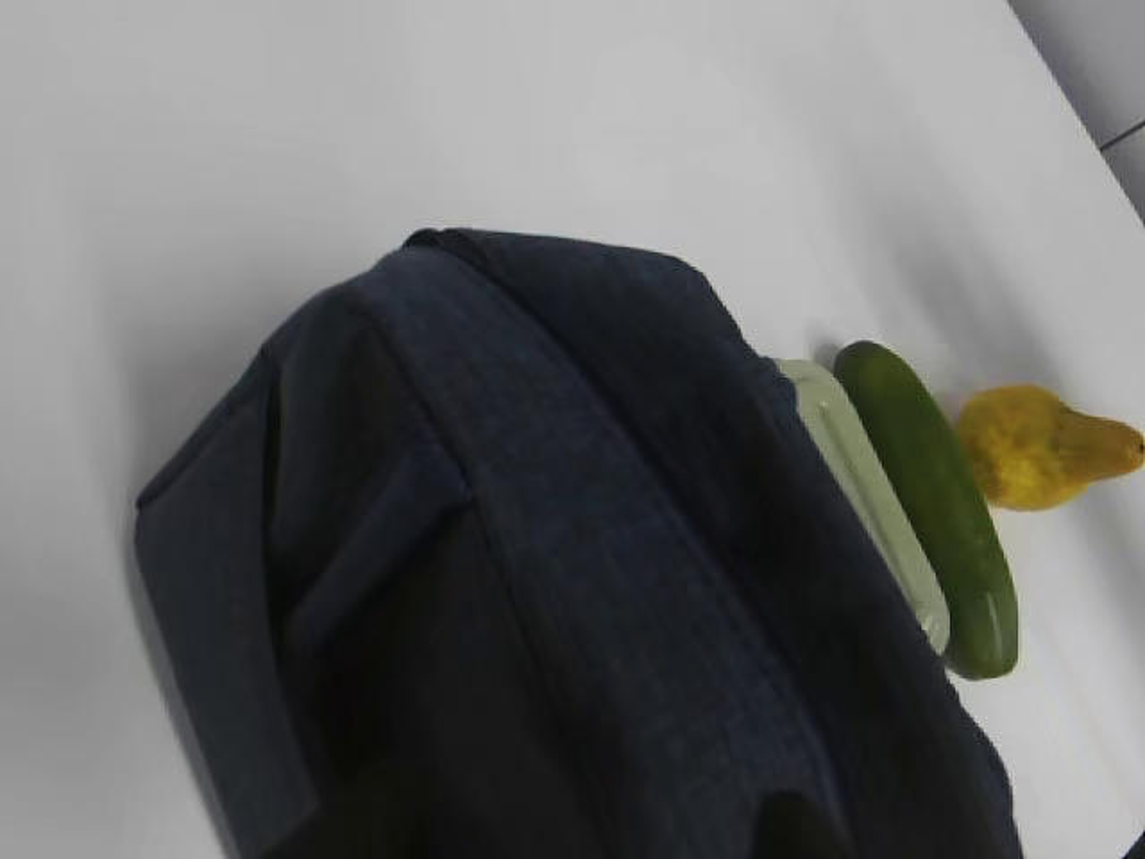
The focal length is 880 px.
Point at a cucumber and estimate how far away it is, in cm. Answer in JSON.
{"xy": [924, 460], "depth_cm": 39.2}
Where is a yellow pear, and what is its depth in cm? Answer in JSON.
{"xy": [1034, 451], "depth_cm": 40.4}
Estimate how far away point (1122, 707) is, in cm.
48.7
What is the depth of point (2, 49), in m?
0.333
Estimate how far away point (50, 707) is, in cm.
27.4
